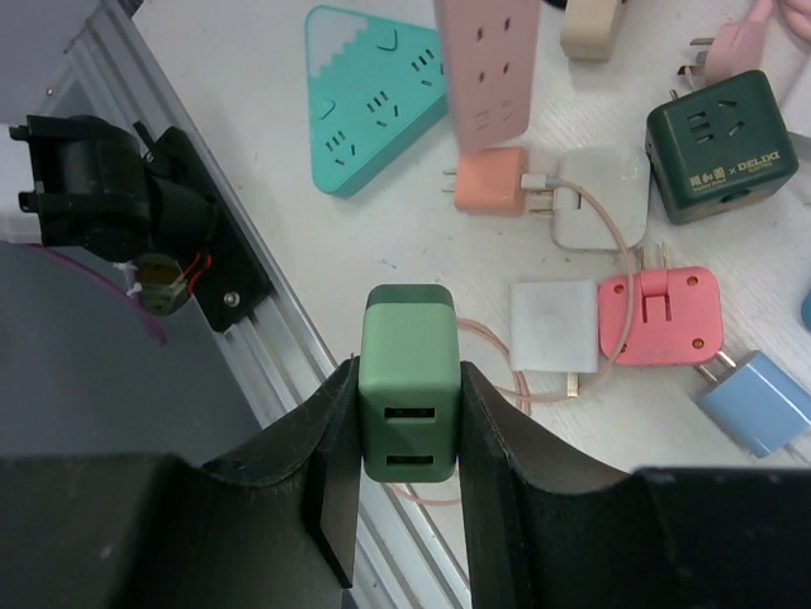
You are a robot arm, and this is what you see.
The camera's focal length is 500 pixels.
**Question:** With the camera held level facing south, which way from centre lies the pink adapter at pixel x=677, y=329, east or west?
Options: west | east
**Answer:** west

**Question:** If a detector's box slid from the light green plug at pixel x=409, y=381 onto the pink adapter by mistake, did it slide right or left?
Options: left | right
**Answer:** right

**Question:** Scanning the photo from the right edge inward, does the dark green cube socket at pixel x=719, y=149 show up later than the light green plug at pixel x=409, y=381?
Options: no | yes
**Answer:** no

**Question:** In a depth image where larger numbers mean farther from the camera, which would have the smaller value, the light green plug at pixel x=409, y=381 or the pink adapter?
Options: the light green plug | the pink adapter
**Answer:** the light green plug

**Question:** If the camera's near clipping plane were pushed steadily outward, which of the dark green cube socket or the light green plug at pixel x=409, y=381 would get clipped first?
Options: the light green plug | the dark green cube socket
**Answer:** the light green plug

